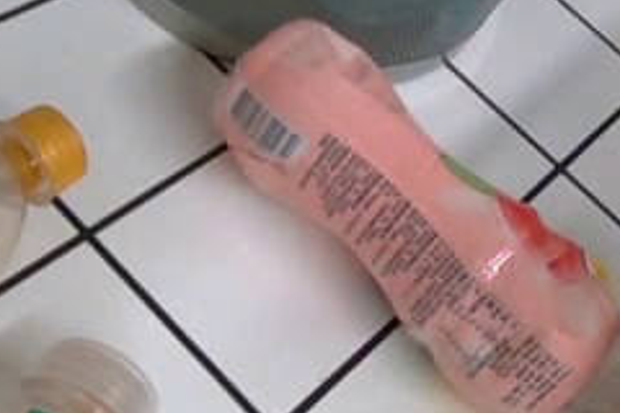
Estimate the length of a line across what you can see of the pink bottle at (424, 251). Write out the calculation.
Physical span ≈ 5.3 cm
Edges: (385, 290), (490, 187)
Apparent span = sqrt((490 - 385)^2 + (290 - 187)^2) = 147 px
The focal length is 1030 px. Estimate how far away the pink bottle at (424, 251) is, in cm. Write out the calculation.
Depth = focal length * physical span / apparent span = 1030 * 5.3 / 147 = 37.1 cm
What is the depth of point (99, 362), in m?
0.30
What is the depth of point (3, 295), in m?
0.35
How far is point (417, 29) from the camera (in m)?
0.45
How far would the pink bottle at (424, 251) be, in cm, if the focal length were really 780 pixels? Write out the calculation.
Depth = focal length * physical span / apparent span = 780 * 5.3 / 147 = 28.1 cm
